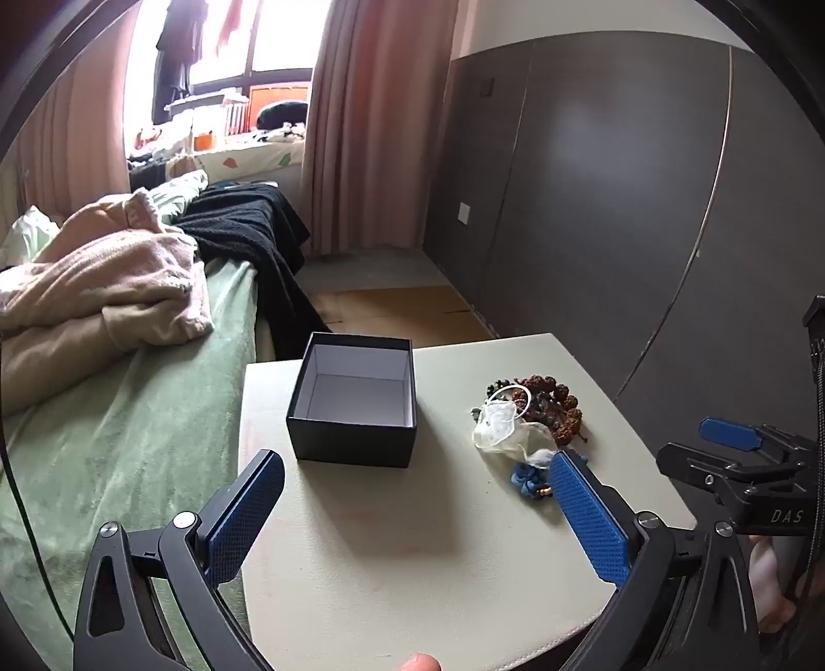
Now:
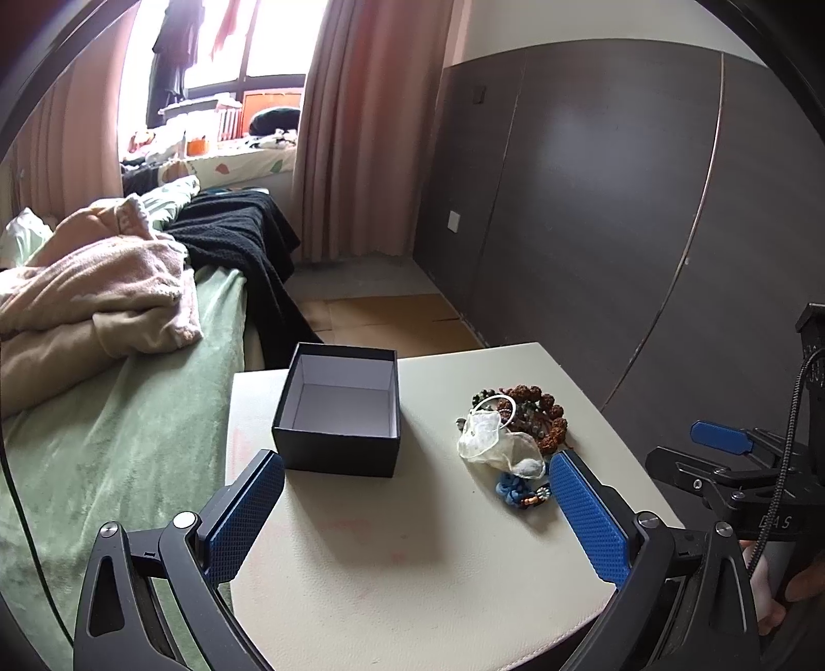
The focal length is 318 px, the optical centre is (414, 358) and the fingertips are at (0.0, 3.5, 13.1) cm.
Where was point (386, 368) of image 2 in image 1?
[401, 358]
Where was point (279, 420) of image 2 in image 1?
[294, 410]
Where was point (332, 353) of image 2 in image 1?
[347, 342]
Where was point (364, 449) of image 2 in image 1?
[379, 439]
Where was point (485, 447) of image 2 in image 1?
[501, 437]
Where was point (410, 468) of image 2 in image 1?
[426, 458]
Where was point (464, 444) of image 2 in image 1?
[480, 434]
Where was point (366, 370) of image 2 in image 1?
[381, 360]
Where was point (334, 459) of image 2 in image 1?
[349, 448]
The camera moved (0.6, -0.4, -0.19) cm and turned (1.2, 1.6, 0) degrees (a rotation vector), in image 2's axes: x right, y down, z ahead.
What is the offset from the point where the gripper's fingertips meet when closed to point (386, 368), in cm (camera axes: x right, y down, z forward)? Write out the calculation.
In image 1: (401, 358)
Lens distortion: small
Corrected for the turn = (401, 358) rotated by (-1.2, -1.6, 0) degrees = (392, 365)
Disparity in x = 392 - 386 = 6 px, too small to triangulate
Estimated depth ≈ 33.5 cm
Right of the camera = (x - centre x) · depth / focal length = (386 - 414) · 33.5 / 318 = -2.9 cm
Down from the camera = (y - centre y) · depth / focal length = (368 - 358) · 33.5 / 318 = 1.1 cm
Offset = (right, down, depth) - fingertips = (-2.9, 1.1, 33.5) - (0.0, 3.5, 13.1) = (-2.9, -2.4, 20.4) cm
Between the fingers? no
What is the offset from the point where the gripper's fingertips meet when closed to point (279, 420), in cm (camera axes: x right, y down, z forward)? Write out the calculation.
In image 1: (294, 410)
Lens distortion: small
Corrected for the turn = (294, 410) rotated by (-1.2, -1.6, 0) degrees = (283, 417)
Disparity in x = 283 - 279 = 4 px, too small to triangulate
Estimated depth ≈ 24.4 cm
Right of the camera ≈ -11.2 cm
Down from the camera ≈ 5.1 cm
Offset = (right, down, depth) - fingertips = (-11.2, 5.1, 24.4) - (0.0, 3.5, 13.1) = (-11.2, 1.6, 11.3) cm
Between the fingers? no
